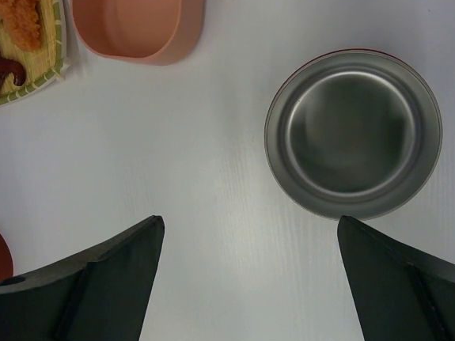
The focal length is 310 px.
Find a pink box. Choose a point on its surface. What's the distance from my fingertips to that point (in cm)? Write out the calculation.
Where the fingertips would meet: pixel (249, 223), depth ≈ 14.9 cm
Pink box: pixel (139, 25), depth ≈ 27.6 cm
Ahead = object depth − fingertip depth = 27.6 − 14.9 = 12.7 cm
Right of the fingertips ≈ -10.0 cm
Down from the fingertips ≈ -16.1 cm
Total distance = √(ahead² + right² + down²) = √(12.7² + (-10.0)² + (-16.1)²) = 22.8 cm
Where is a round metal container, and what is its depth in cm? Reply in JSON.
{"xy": [353, 132], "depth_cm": 24.1}
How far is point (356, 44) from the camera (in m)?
0.234
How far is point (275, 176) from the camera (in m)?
0.219
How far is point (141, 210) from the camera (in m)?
0.321
